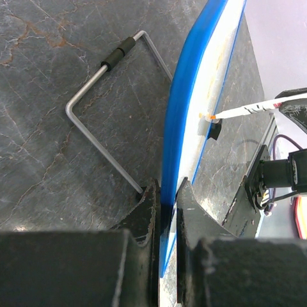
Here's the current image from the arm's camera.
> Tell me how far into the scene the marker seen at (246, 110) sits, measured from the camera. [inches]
10 inches
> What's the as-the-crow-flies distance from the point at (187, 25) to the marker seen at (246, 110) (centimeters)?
20 centimeters
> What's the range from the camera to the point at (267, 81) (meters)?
0.73 meters
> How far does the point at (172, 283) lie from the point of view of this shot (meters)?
0.27 meters
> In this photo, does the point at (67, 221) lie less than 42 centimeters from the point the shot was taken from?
yes
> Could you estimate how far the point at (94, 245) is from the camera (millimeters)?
35 millimeters
